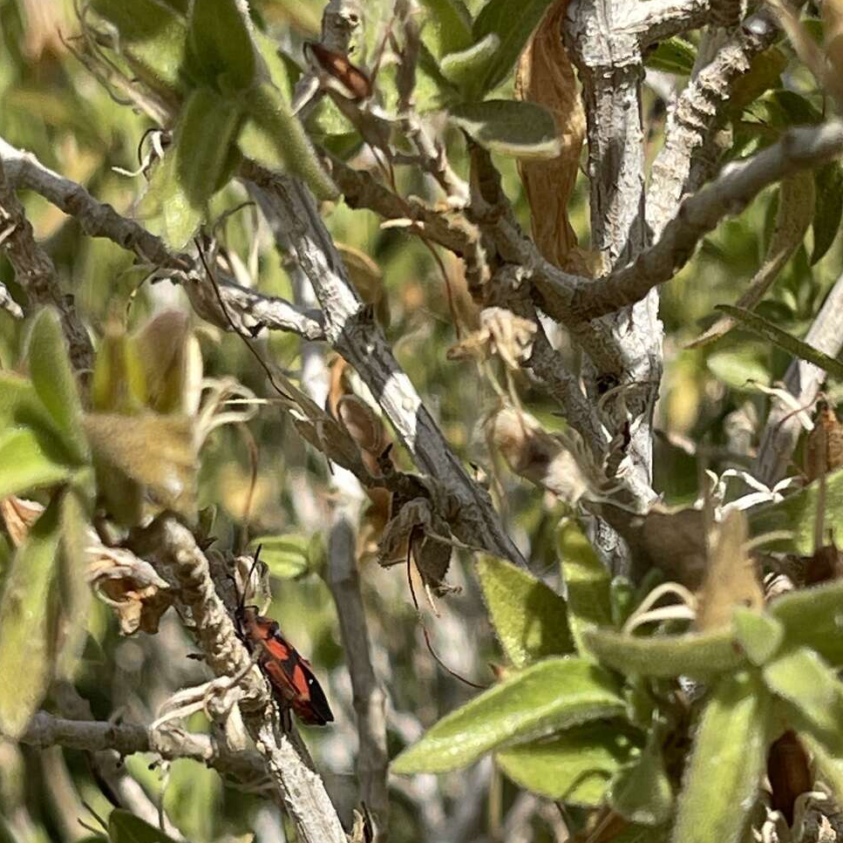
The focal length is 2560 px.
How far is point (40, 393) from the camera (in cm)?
18.2
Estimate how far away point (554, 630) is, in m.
0.193
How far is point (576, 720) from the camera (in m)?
0.182
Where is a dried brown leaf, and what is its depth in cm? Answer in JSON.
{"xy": [571, 130], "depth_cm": 21.8}
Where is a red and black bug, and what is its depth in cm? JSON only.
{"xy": [282, 664], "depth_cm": 23.4}
